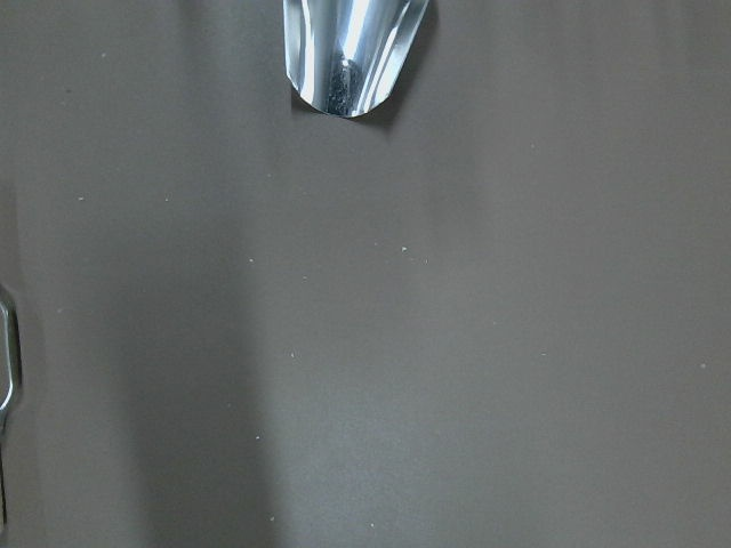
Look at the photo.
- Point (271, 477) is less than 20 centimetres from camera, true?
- no
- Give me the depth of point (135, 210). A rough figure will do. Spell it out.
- thirty-five centimetres
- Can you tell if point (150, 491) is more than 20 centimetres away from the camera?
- yes
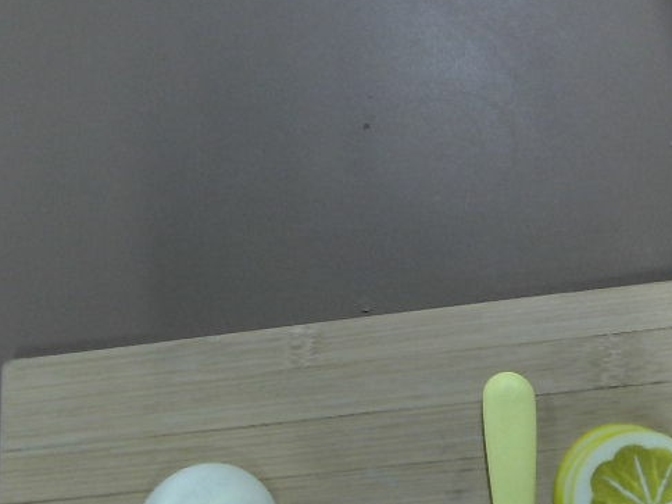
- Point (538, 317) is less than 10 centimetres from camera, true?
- no
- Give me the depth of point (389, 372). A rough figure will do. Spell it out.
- twenty-nine centimetres
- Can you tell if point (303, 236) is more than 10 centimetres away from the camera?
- yes
